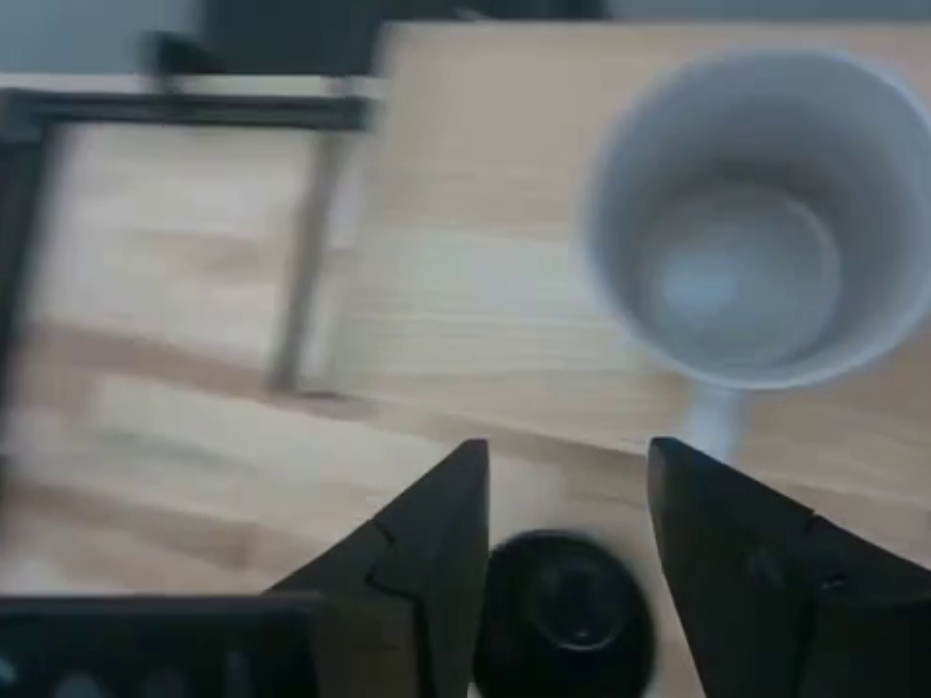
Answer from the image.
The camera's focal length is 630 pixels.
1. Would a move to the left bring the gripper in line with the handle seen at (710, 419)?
Nope
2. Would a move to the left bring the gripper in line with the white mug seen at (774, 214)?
Nope
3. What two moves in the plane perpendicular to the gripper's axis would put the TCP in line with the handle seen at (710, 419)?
7.5 cm to the right, 6.4 cm down
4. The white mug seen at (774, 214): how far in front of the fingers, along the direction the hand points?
17.5 cm
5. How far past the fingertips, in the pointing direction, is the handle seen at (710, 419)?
14.4 cm
